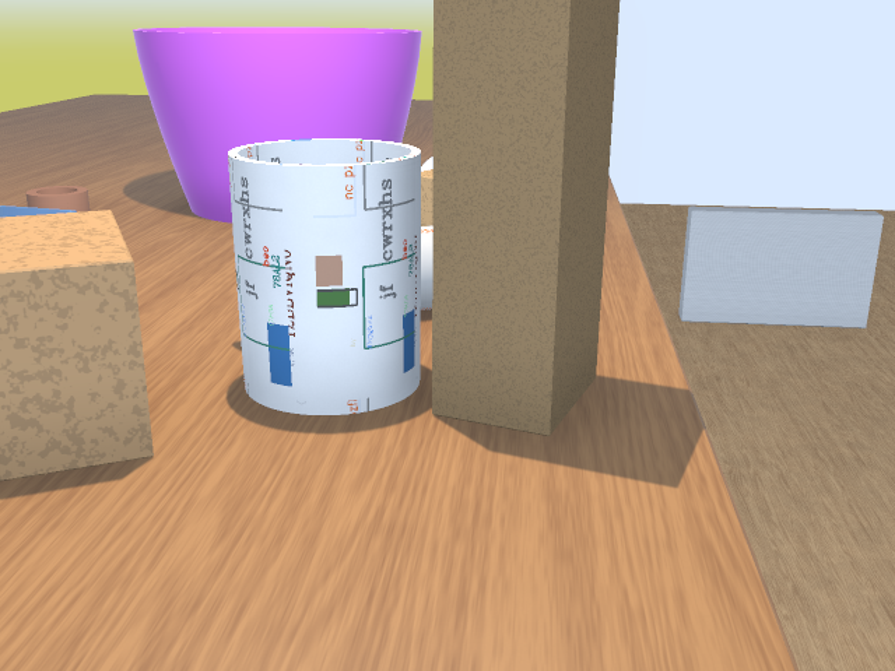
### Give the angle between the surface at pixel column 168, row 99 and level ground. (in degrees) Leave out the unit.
78

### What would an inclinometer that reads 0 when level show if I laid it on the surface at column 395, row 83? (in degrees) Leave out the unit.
80

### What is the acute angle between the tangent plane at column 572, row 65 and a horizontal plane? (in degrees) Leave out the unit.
90

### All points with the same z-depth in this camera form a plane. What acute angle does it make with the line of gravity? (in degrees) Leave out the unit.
19

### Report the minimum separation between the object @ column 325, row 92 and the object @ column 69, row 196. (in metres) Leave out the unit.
0.073

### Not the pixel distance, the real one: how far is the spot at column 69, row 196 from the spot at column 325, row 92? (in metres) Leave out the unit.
0.235

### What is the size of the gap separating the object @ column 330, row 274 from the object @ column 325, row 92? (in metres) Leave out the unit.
0.253

